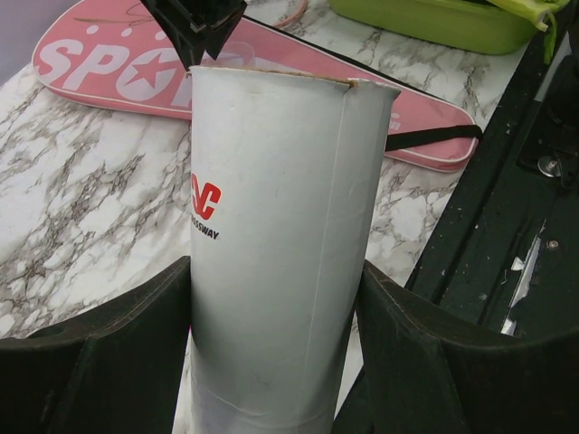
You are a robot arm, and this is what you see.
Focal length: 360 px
Operator: Point (251, 113) vs point (483, 131): is the first one nearer the camera?
[1] No
[2] Yes
Robot: 2
Operator: the depth at point (56, 316)?
[1] 57.8 inches
[2] 111.3 inches
[3] 15.6 inches
[4] 30.0 inches
Robot: 3
Operator: Could you figure out which of point (143, 155) and point (90, 391) is farther away?
[1] point (90, 391)
[2] point (143, 155)
Robot: 2
